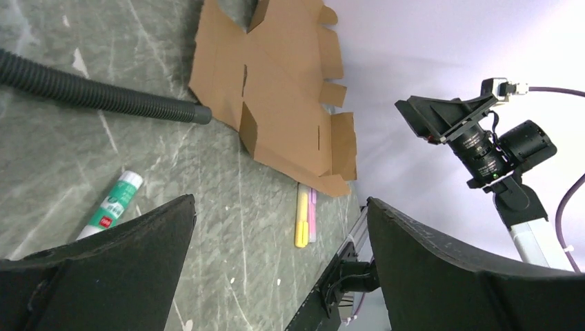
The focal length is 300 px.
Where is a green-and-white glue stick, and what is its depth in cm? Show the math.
Position in the image: (112, 207)
Endpoints: (101, 202), (119, 215)
Size in pixels = sqrt((119 - 101)^2 + (215 - 202)^2) = 22 px
Real size: about 1.9 cm
Depth = focal length * real size / size in pixels = 300 * 1.9 / 22 = 25.9 cm
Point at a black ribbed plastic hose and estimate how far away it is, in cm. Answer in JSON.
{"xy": [25, 75], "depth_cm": 22.2}
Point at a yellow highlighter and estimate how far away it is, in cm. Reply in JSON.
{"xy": [301, 234], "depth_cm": 53.3}
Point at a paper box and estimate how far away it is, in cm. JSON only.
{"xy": [263, 69], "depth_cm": 52.7}
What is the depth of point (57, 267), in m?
0.064
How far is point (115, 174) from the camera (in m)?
0.285
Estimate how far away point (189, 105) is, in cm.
34.6
